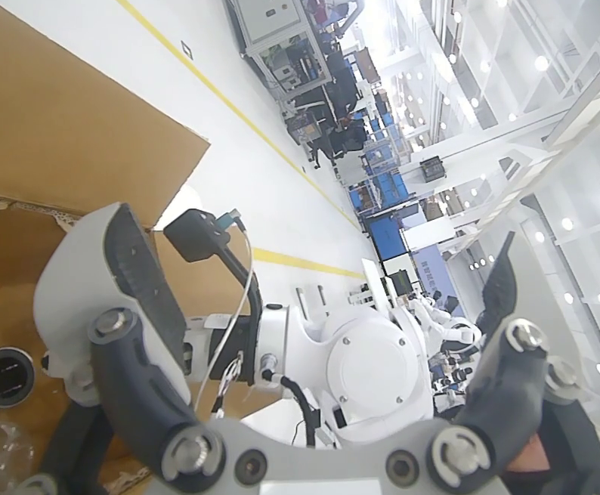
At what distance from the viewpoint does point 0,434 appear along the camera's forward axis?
333 millimetres

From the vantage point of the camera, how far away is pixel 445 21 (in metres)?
6.942

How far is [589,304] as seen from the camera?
727.7 centimetres

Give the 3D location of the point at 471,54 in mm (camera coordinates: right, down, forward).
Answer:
(3701, -4189, 7141)

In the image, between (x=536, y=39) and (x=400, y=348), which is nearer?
(x=400, y=348)

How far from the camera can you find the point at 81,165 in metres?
0.300

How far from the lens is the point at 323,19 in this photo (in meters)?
4.216

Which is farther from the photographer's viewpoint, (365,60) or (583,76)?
(365,60)

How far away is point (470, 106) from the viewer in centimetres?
749.5

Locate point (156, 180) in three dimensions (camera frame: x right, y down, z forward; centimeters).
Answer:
(-14.4, -6.8, 37.2)

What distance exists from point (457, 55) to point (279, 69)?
5.032m

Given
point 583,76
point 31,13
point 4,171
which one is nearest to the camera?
point 4,171

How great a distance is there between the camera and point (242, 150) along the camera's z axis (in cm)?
310.6

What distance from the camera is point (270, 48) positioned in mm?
4239

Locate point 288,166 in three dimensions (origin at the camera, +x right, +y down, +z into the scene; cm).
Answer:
(-14.2, -97.5, 433.9)

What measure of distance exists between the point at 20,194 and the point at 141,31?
2.405 m

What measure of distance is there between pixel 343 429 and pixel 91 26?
7.014ft

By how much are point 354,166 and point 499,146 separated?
9.821ft

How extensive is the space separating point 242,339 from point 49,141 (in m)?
0.211

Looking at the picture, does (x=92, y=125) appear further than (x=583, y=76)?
No

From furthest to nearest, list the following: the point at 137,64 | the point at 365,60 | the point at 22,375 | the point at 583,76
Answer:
the point at 365,60, the point at 583,76, the point at 137,64, the point at 22,375

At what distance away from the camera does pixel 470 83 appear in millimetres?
7473

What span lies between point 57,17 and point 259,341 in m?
1.901
